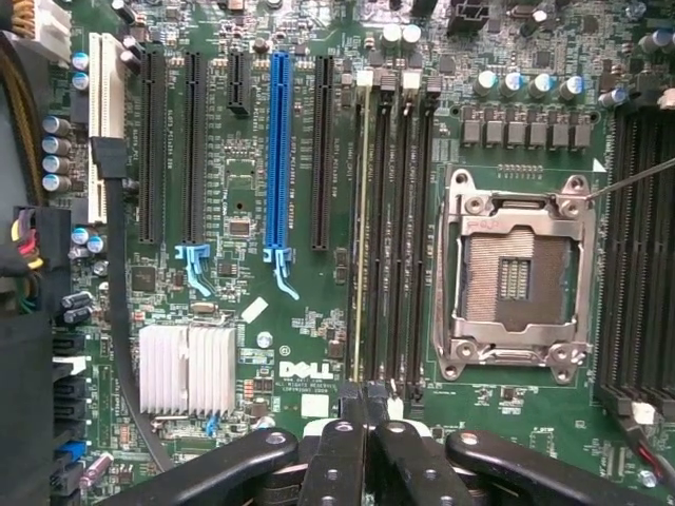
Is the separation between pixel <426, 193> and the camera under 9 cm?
No.
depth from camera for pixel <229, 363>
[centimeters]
The depth is 20 cm.
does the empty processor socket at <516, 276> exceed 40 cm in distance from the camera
No.
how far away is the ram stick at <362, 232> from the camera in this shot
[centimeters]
That's 20 cm.
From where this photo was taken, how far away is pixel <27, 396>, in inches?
7 in from the camera.
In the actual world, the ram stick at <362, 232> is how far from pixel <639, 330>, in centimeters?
roughly 15 cm
